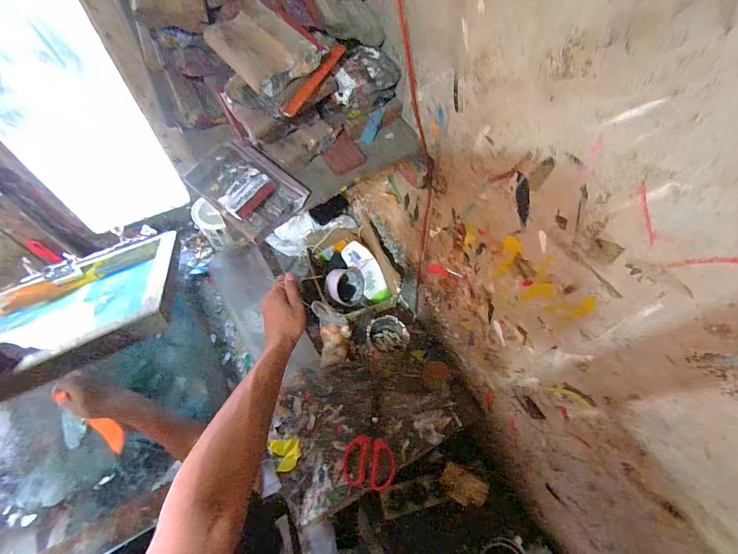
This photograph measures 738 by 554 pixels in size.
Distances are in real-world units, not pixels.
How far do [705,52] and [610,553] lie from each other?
64.5 cm

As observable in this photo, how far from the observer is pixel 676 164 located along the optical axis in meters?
0.246

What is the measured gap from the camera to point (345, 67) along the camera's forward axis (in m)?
0.473

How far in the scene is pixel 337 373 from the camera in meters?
0.735

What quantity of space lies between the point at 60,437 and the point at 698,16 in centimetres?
104.5

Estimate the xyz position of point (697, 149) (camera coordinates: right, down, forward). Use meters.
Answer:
(0.219, -0.085, 0.232)

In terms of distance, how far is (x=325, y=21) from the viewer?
1.387 ft

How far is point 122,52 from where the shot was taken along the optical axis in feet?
2.337

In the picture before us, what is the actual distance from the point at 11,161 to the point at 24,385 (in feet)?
2.024

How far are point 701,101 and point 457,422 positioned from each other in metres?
0.632

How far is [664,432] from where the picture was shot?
0.347 metres

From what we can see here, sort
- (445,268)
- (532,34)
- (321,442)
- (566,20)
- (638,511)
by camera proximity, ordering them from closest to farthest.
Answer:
(566,20)
(532,34)
(638,511)
(445,268)
(321,442)

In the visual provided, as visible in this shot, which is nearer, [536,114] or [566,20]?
[566,20]

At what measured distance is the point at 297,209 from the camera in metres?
0.467

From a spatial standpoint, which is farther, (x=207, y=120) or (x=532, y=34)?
(x=207, y=120)

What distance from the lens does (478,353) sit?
0.636 metres

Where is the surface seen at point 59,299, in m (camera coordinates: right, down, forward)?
(-0.675, 0.049, 0.761)

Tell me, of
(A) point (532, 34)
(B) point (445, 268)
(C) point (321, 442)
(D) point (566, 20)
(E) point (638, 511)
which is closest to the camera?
(D) point (566, 20)

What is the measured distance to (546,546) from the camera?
64.1 centimetres

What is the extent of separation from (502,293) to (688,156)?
10.94 inches

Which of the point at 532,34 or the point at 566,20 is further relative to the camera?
the point at 532,34

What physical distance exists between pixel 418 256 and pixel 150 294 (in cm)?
46.1

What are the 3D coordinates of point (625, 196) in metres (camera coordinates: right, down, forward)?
(0.211, -0.066, 0.287)
